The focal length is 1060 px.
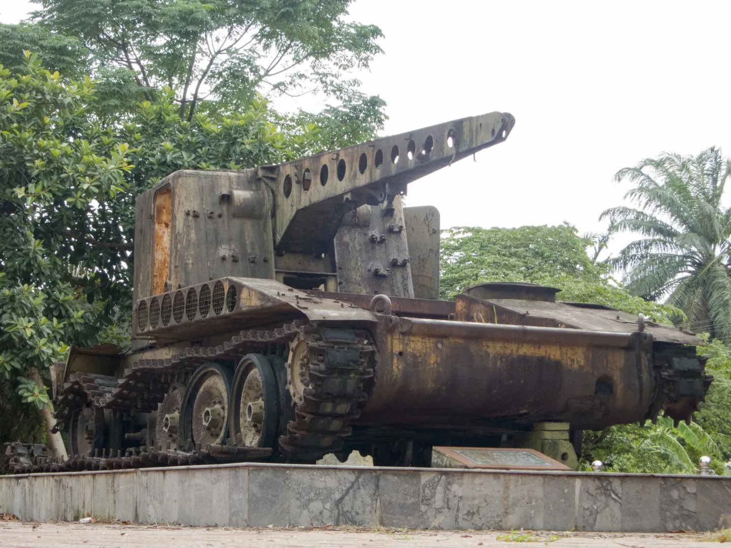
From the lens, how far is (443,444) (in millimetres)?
10891

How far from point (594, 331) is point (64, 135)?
445 inches

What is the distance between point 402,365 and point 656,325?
9.79 ft

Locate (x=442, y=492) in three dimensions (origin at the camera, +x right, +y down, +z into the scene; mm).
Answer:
(521, 1484, 7207)

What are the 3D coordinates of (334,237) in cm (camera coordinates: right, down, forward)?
(-33, -39, 1130)

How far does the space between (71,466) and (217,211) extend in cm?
321

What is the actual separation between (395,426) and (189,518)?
2591mm

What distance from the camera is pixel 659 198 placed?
118ft

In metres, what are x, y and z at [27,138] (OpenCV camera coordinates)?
(-5.03, -2.01, 15.83)

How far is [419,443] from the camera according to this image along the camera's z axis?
1109cm

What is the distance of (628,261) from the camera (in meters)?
36.9

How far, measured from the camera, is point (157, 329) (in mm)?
10305

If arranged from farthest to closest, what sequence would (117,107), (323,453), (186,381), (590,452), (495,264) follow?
(495,264) → (117,107) → (590,452) → (186,381) → (323,453)

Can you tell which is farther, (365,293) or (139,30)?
(139,30)

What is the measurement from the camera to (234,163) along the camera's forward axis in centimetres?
1845

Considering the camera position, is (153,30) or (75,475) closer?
(75,475)

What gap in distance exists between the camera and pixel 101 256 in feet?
57.9

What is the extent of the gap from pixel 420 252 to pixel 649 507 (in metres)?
5.49

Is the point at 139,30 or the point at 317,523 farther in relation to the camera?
the point at 139,30

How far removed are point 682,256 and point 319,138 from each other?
15454 mm

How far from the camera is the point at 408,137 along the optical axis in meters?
9.44

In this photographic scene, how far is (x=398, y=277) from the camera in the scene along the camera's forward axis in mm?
11766

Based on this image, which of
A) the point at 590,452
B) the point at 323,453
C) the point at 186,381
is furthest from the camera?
the point at 590,452
